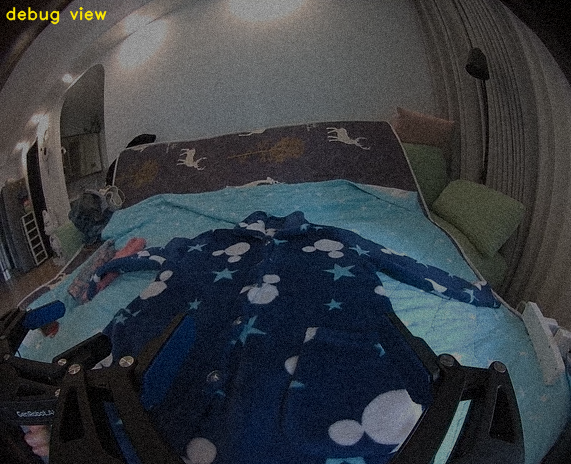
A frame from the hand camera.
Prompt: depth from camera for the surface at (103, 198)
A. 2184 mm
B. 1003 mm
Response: B

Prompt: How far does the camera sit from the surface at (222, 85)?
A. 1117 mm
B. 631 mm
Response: A

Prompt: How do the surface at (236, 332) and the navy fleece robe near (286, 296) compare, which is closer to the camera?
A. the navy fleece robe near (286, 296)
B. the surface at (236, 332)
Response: B

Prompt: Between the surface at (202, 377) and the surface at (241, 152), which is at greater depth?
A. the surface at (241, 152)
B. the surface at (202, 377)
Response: A

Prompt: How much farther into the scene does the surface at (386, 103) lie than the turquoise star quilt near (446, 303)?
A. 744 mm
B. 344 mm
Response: A

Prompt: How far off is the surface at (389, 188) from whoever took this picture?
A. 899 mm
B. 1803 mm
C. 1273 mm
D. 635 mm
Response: A

